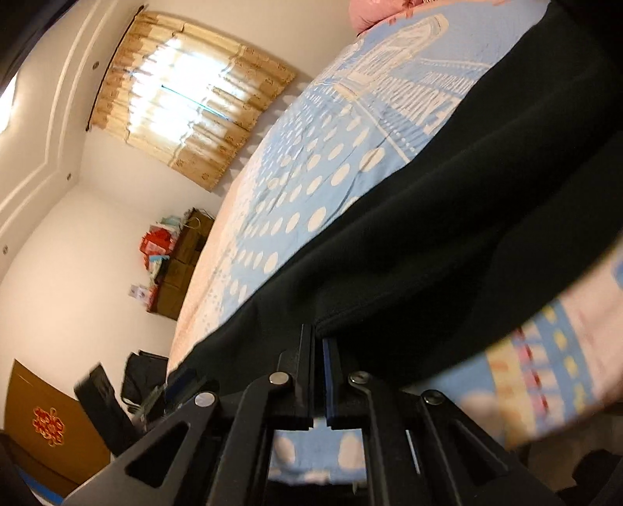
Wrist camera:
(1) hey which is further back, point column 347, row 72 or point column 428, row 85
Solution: point column 347, row 72
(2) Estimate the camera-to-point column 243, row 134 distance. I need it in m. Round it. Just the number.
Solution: 1.9
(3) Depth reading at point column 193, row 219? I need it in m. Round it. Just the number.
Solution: 2.4
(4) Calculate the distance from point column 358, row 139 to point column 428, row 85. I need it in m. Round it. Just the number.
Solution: 0.1
